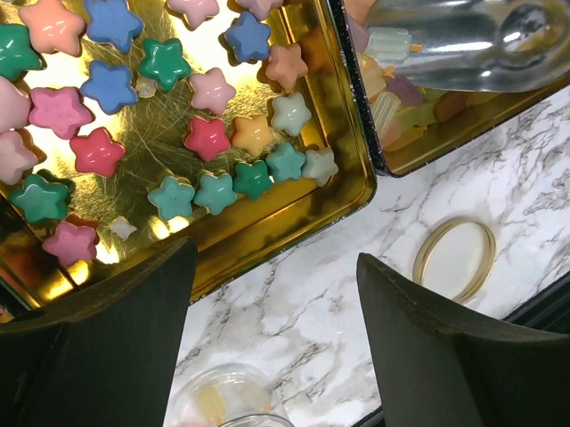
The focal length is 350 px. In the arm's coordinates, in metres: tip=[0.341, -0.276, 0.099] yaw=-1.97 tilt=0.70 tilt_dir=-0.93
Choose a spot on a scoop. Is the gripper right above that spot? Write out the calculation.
Scoop: at (484, 44)
Where the gripper would land: (231, 219)
Error right in the picture ≈ 0.131 m
Error up in the picture ≈ 0.098 m
Picture right, in the arm's axes = (cos(yaw), sin(yaw)) = (cos(-1.97), sin(-1.97)) = (-0.389, -0.921)
Picture up, in the arm's axes = (-sin(yaw), cos(yaw)) = (0.921, -0.389)
Move = error right × picture right + error up × picture up = 0.131 × (-0.389, -0.921) + 0.098 × (0.921, -0.389) = (0.039, -0.159) m
Target = tip + move = (0.341, -0.276) + (0.039, -0.159) = (0.380, -0.435) m
Length of the move = √(0.039² + (-0.159)²) = 0.164 m
Lined up (within 0.02 m)? 0.164 ≥ 0.02, so no
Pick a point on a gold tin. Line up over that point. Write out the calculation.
Gold tin: at (236, 239)
Where the gripper would land: (231, 219)
Error right in the picture ≈ 0.000 m
Error up in the picture ≈ -0.010 m
Picture right, in the arm's axes = (cos(yaw), sin(yaw)) = (cos(-1.97), sin(-1.97)) = (-0.389, -0.921)
Picture up, in the arm's axes = (-sin(yaw), cos(yaw)) = (0.921, -0.389)
Move = error right × picture right + error up × picture up = 0.000 × (-0.389, -0.921) + (-0.010) × (0.921, -0.389) = (-0.009, 0.004) m
Target = tip + move = (0.341, -0.276) + (-0.009, 0.004) = (0.332, -0.272) m
Length of the move = √((-0.009)² + 0.004²) = 0.010 m
Lined up to begin with (within 0.02 m)? 0.010 < 0.02, so yes
